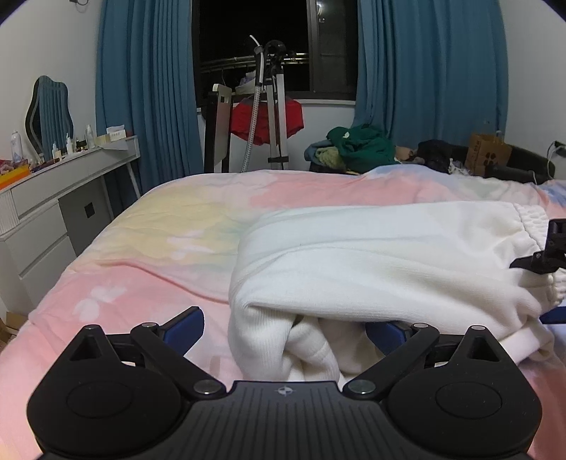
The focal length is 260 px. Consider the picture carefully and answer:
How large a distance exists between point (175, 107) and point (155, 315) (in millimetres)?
1984

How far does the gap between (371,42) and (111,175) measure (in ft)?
7.381

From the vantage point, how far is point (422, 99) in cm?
158.0

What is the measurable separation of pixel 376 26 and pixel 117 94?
6.976 feet

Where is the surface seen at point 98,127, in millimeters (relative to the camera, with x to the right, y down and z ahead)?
(-1704, -1075, 1771)

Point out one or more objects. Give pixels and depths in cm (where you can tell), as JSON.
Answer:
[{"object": "white knit garment", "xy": [382, 262]}, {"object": "pastel bedspread", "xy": [152, 248], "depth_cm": 40.1}, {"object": "clothes steamer stand", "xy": [272, 106]}, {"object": "grey dresser", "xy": [53, 202]}]

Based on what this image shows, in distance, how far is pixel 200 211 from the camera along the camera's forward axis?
51.2 centimetres

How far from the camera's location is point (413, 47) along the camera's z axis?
136.4 cm

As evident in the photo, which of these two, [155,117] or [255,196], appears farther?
[155,117]

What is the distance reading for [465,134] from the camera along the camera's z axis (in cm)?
167.5

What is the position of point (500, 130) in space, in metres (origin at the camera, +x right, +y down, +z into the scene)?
(1.890, -1.030, 1.619)

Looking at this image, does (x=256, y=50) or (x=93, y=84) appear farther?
(x=93, y=84)

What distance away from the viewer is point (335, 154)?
1.507 metres

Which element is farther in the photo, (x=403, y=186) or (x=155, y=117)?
(x=155, y=117)

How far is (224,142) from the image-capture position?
1.293m

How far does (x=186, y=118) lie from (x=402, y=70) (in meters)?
1.633

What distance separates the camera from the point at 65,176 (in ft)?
3.113

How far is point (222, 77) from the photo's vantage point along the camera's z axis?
2005 millimetres
